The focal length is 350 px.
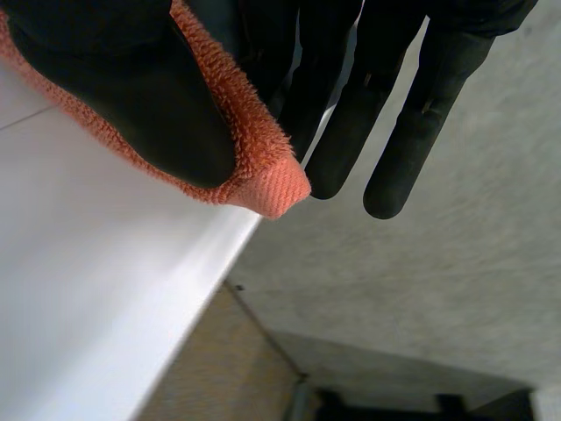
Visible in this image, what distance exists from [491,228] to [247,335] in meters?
0.88

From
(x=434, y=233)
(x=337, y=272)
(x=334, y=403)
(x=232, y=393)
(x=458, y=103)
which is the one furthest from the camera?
(x=334, y=403)

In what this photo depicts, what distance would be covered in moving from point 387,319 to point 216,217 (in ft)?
2.98

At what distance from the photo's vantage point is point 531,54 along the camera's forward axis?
519 mm

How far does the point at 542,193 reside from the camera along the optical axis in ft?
2.08

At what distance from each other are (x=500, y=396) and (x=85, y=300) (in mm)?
1259

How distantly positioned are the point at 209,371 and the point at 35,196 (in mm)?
1103

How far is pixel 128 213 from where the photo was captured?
0.18 m

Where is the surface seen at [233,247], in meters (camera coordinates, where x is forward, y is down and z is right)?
(0.236, 0.027, -0.030)

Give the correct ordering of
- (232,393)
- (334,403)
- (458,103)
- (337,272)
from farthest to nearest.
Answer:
(334,403) → (232,393) → (337,272) → (458,103)

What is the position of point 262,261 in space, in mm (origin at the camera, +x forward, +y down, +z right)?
(1055, 165, -46)

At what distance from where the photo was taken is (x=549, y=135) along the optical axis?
574mm

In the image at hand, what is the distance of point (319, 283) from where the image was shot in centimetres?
101.8

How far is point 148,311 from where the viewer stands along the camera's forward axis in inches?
7.14

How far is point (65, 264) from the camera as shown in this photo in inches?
5.93

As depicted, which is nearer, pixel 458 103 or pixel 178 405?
pixel 458 103

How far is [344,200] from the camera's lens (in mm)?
805

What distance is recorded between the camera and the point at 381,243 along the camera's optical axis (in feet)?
2.76

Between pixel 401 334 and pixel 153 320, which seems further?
pixel 401 334

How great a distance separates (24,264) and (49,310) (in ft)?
0.07

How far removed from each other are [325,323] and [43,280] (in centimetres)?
107.4

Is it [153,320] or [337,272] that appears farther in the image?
[337,272]

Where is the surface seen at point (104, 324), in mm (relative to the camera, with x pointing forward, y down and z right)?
(163, 55, -82)
